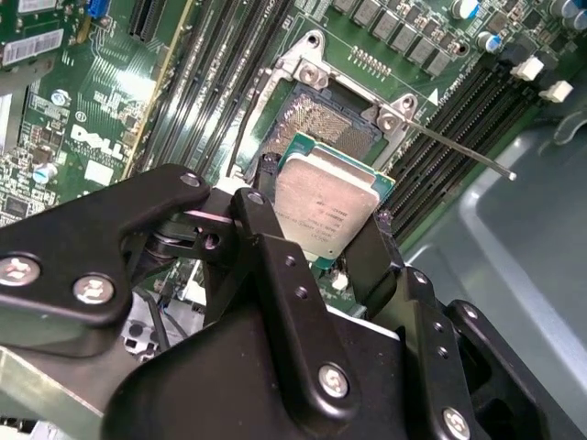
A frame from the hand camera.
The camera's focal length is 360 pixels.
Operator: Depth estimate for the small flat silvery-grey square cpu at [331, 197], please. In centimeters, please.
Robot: The small flat silvery-grey square cpu at [331, 197] appears at a camera distance of 14.5cm.
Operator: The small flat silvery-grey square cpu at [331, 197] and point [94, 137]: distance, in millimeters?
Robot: Taking depth into account, the small flat silvery-grey square cpu at [331, 197] and point [94, 137] are 129mm apart.
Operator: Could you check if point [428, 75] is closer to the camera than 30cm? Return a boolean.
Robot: true
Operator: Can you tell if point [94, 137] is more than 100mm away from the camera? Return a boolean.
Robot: true
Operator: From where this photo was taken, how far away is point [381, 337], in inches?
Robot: The camera is separated from point [381, 337] by 3.6in.
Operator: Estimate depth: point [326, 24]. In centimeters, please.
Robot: The estimated depth of point [326, 24] from the camera is 15.9cm.
